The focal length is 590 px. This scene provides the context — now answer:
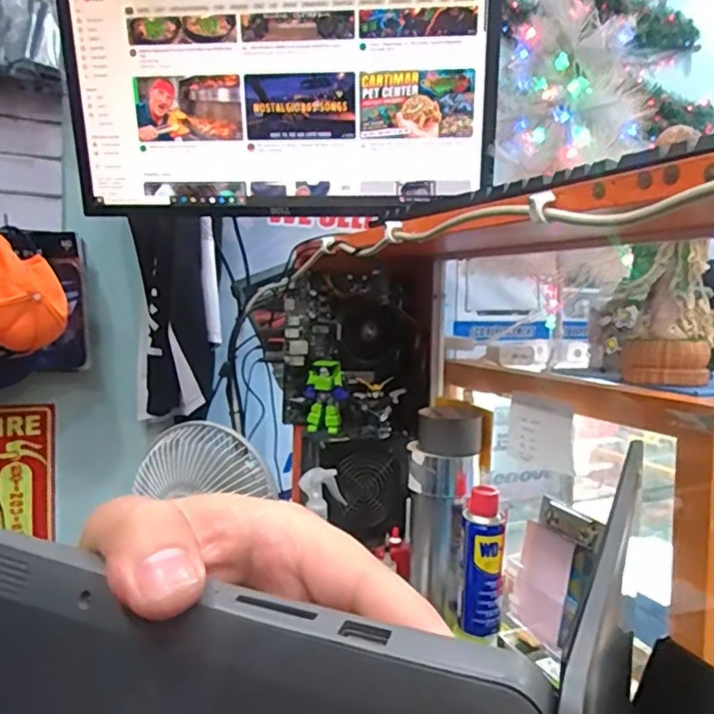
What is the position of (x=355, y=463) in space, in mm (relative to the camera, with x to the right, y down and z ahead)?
(-1, 155, 865)

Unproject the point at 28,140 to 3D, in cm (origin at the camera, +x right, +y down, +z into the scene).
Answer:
(-70.5, -46.5, 125.3)

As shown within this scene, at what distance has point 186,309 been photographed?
128.8cm

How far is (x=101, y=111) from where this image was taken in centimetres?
79.7

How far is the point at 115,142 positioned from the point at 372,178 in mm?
362

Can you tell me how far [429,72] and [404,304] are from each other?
0.34 metres

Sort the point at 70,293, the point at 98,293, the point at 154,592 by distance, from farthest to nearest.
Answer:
the point at 98,293, the point at 70,293, the point at 154,592

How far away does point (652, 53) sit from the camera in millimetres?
1858

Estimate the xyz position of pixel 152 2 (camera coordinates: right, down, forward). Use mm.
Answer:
(-268, -466, 757)

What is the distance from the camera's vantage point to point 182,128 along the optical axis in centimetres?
79.5

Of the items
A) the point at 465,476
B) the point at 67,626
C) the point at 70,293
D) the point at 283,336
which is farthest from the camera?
the point at 70,293

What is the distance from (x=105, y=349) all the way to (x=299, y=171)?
0.94m

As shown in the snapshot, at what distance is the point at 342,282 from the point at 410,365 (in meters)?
0.17

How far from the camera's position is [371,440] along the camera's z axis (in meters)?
0.87

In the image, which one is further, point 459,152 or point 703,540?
point 459,152

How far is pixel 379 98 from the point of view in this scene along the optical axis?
2.461ft

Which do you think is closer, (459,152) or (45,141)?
(459,152)

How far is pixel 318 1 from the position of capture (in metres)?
0.72

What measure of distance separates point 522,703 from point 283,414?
776 millimetres

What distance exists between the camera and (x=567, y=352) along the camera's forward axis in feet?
2.81

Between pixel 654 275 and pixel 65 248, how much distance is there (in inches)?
42.85

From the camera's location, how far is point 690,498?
0.52 metres

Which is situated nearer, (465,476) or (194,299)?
(465,476)
